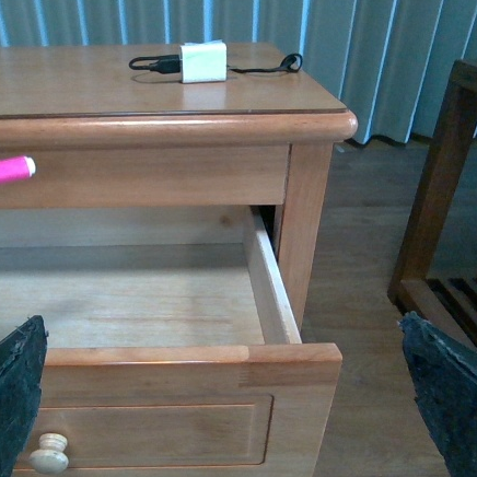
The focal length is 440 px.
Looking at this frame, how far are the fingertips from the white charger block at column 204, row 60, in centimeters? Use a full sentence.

Distance from the claw tips to the white charger block at column 204, row 60 is estimated at 40 cm.

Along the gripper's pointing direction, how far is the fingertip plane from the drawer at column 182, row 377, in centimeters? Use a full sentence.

The remaining forward travel before the fingers are even with the drawer at column 182, row 377 is 11 cm.

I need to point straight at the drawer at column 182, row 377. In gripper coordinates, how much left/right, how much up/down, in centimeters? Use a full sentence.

The alignment correction needed for the drawer at column 182, row 377 in the end effector's frame is 1 cm left and 14 cm down.

